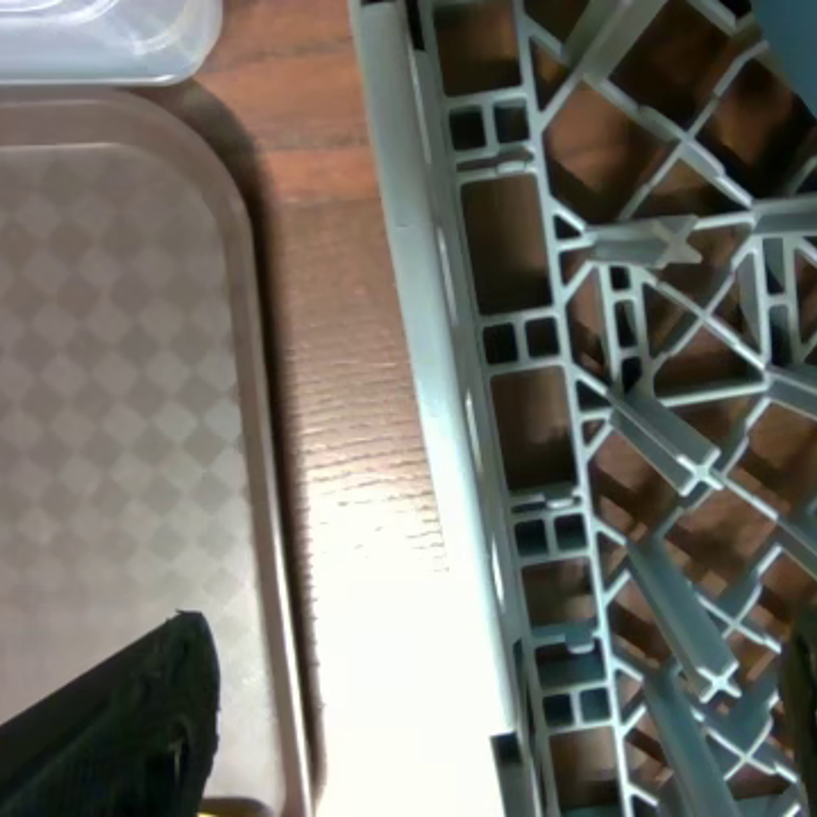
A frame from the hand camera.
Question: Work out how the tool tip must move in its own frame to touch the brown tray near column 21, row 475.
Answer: Left 163 mm, then down 57 mm, then forward 149 mm.

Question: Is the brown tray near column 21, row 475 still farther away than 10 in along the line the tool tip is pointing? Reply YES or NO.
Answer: NO.

